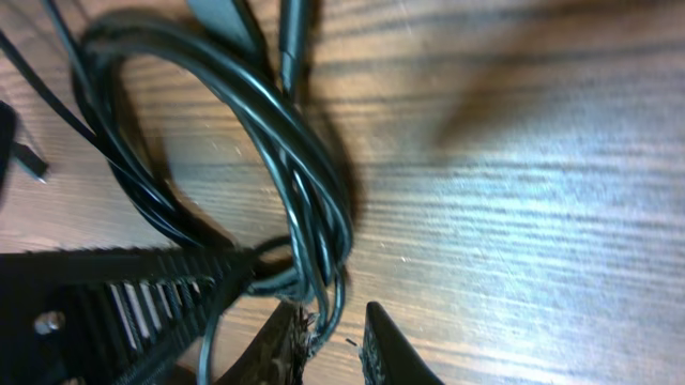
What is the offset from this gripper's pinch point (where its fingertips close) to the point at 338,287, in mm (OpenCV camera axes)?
(0, 9, 63)

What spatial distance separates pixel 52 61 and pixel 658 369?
10.79 inches

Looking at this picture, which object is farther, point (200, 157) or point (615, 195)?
point (200, 157)

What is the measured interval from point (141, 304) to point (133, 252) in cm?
1.9

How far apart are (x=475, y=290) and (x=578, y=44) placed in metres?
0.088

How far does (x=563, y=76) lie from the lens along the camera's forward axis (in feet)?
0.255

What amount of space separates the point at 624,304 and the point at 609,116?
0.063 metres

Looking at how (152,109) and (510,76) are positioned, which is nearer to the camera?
(510,76)

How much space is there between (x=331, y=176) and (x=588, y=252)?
8.0 centimetres

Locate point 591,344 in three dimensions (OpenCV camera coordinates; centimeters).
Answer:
(8.8, 5.4, 12.0)

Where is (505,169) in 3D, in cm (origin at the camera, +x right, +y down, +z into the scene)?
(4.6, -0.6, 9.7)

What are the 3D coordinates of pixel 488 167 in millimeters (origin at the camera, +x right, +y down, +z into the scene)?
(42, -7, 99)

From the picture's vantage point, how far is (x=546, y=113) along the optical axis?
84mm

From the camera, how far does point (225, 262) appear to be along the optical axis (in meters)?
0.137

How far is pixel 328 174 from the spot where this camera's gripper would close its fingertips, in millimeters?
44

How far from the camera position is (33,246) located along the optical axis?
1.364 feet

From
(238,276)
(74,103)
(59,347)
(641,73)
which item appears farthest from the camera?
(74,103)

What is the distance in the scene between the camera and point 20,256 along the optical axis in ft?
0.339

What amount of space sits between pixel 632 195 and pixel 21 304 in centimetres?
16.9

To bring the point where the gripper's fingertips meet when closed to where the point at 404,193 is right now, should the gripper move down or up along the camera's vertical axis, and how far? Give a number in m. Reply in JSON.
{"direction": "up", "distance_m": 0.034}

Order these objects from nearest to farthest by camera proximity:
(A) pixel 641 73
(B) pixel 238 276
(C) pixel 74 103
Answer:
(A) pixel 641 73 < (B) pixel 238 276 < (C) pixel 74 103

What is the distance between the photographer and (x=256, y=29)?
10.4 cm

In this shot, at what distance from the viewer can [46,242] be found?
0.375 meters

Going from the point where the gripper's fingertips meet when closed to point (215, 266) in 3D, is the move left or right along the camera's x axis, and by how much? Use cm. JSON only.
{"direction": "left", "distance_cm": 4.8}

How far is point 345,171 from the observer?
0.404ft

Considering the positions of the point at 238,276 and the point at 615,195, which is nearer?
the point at 615,195

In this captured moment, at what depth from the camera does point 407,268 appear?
0.139 m
